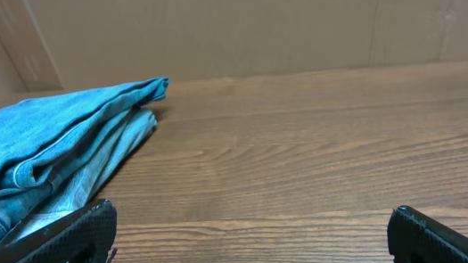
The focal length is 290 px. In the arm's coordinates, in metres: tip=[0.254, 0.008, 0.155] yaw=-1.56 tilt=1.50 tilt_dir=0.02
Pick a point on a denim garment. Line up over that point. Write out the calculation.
Denim garment: pixel (49, 145)
Spot straight below the gripper: below the picture
Offset right in the picture ≈ -0.206 m
Offset up in the picture ≈ 0.161 m
Picture right, in the arm's axes = (cos(yaw), sin(yaw)) = (cos(-1.56), sin(-1.56)) = (0.011, -1.000)
Picture up, in the arm's axes = (-sin(yaw), cos(yaw)) = (1.000, 0.011)
Move = offset right * picture right + offset up * picture up = -0.206 * (0.011, -1.000) + 0.161 * (1.000, 0.011) = (0.159, 0.208) m
New position = tip + move = (0.254, 0.008) + (0.159, 0.208) = (0.413, 0.216) m
Length of the move = sqrt(0.159^2 + 0.208^2) = 0.262 m
Lined up to begin with (within 0.02 m)? 0.262 >= 0.02, so no
